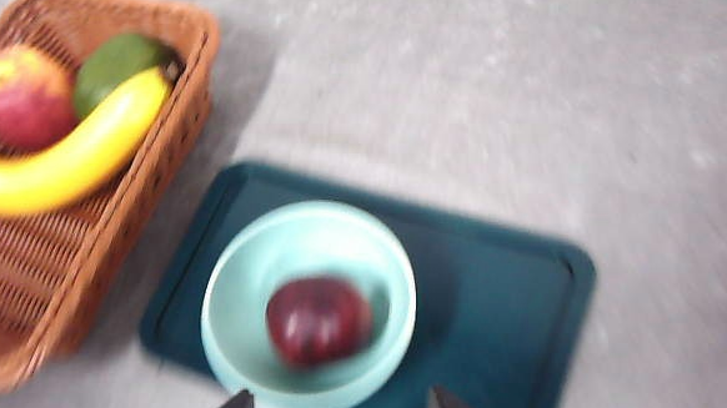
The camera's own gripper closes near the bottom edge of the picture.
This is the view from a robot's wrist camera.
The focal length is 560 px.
> Is the green fruit less than 6 inches from where the fingers end? Write 1 for yes and 0 for no.
0
